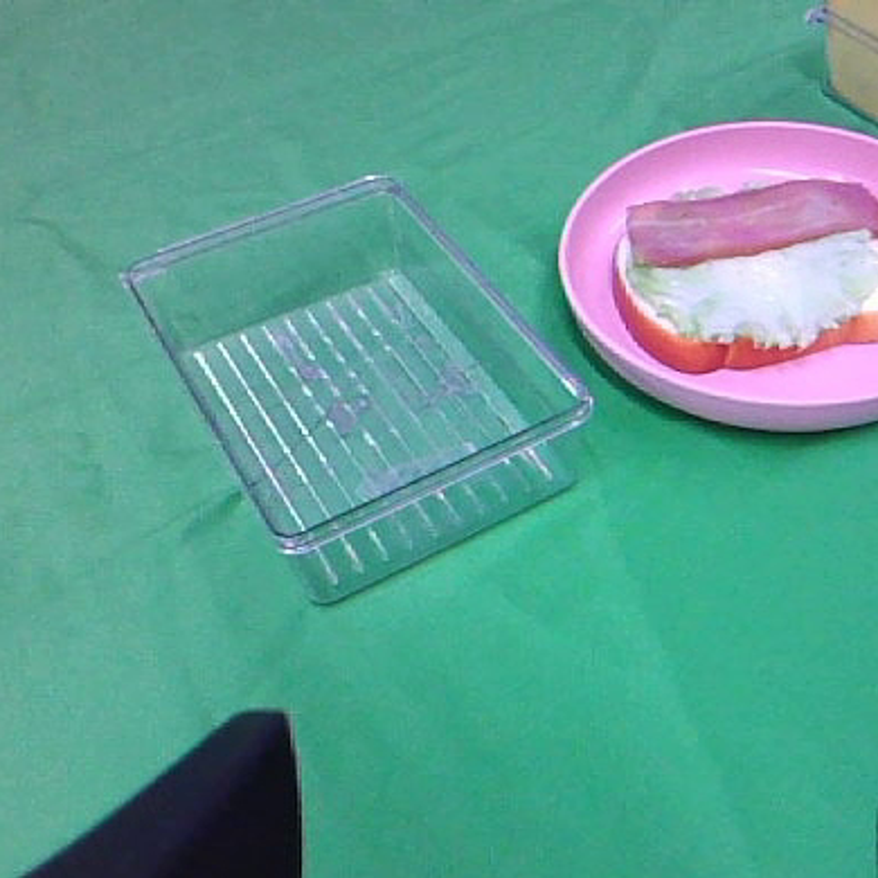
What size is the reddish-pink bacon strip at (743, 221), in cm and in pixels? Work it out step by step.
True size ≈ 12.5 cm
Edge pixels: (628, 239), (877, 201)
Size in pixels = √((877 − 628)² + (239 − 201)²) = 252 px
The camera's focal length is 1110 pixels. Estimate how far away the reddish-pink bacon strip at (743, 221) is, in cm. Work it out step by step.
Distance from the camera = focal length × true size ÷ size in pixels = 1110 × 12.5 ÷ 252 = 55.1 cm
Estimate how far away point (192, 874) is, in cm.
9.1
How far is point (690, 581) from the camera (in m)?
0.44
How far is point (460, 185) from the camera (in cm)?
61.8
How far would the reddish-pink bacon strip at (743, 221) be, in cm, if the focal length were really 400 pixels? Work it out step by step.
Distance from the camera = focal length × true size ÷ size in pixels = 400 × 12.5 ÷ 252 = 19.8 cm
